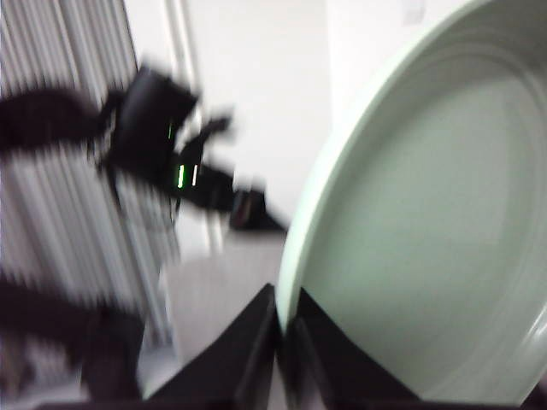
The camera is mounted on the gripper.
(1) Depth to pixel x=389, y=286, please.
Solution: Depth: 16 cm.
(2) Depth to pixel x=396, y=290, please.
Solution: Depth: 17 cm.
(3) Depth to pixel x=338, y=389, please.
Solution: Depth: 7 cm.
